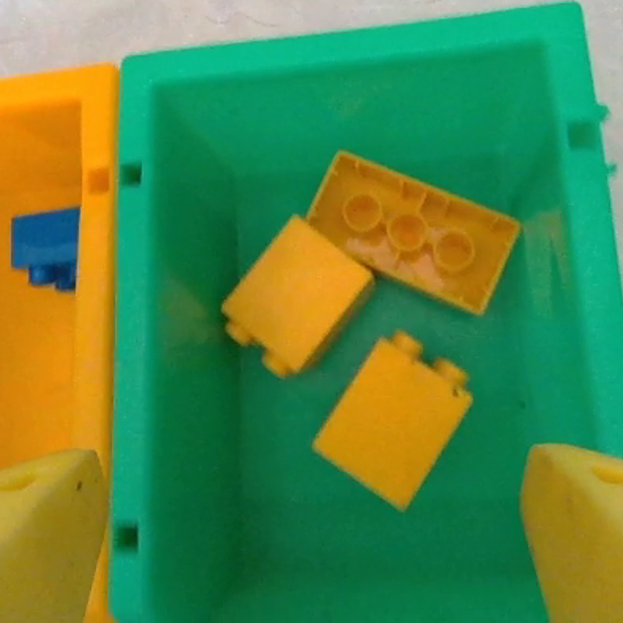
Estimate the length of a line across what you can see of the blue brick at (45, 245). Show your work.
Physical size ≈ 2.6 cm
Edges: (45, 212), (45, 286)
Size in the image = 286 - 212 = 74 px
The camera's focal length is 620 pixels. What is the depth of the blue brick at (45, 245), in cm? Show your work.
Depth = focal length × physical size / size in the image = 620 × 2.6 / 74 = 21.8 cm
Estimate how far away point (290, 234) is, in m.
0.20
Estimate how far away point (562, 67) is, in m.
0.15
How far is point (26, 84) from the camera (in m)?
0.17
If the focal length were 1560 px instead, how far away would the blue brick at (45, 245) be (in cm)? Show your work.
Depth = focal length × physical size / size in the image = 1560 × 2.6 / 74 = 54.8 cm
